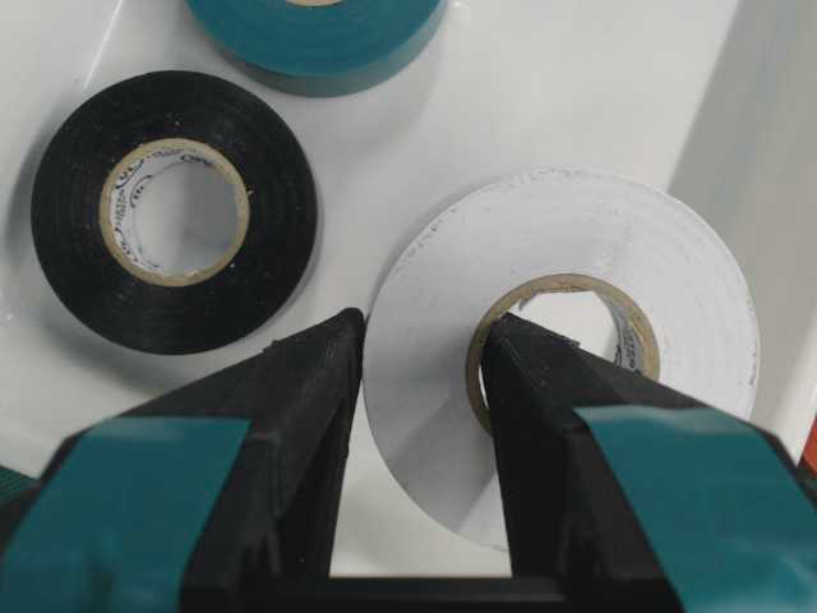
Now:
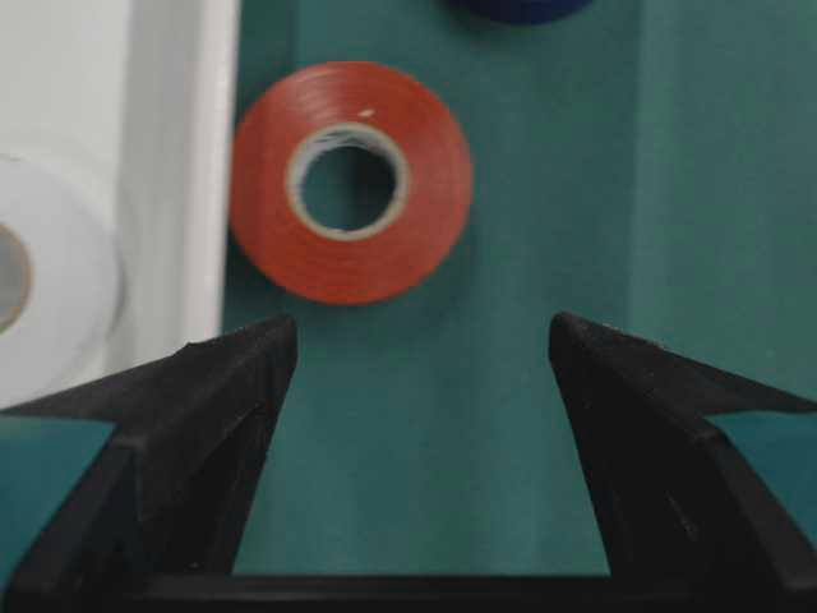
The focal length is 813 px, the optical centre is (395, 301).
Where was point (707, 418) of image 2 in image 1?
on the gripper
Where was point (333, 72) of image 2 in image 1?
out of view
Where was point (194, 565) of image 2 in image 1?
on the gripper
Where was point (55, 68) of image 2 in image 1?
[615, 113]
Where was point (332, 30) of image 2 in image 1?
out of view
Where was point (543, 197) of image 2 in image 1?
out of view
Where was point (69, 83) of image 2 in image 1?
[625, 136]
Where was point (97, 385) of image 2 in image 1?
on the gripper
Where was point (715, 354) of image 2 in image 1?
out of view
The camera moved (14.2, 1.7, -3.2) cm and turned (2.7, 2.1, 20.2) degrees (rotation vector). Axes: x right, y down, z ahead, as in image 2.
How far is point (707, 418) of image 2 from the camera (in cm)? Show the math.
Match in image 1: it moves with the camera, so can't triangulate
Estimated depth ≈ 9.8 cm
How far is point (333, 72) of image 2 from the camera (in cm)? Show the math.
Match in image 1: out of view, so can't triangulate
Estimated depth ≈ 24.8 cm
